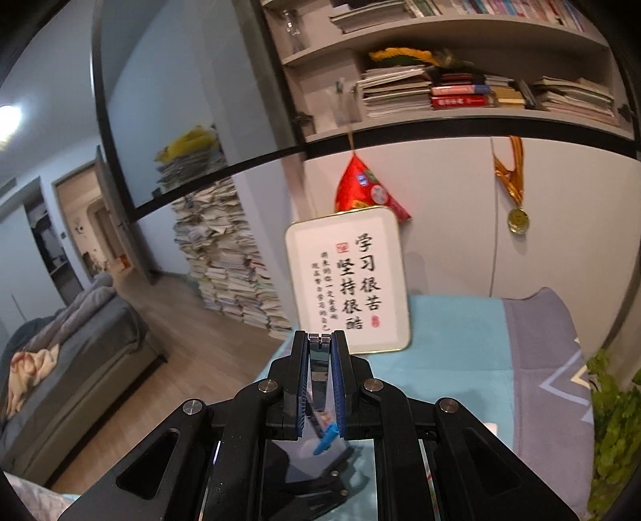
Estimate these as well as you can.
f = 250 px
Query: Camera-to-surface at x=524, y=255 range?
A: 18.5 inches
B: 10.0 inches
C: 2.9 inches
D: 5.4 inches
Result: A: 18.5 inches
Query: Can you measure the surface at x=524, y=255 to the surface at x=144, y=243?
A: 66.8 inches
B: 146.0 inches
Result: B: 146.0 inches
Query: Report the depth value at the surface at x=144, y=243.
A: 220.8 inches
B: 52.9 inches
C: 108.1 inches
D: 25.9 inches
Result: C: 108.1 inches
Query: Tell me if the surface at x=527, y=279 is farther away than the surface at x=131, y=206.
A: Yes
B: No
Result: A: Yes
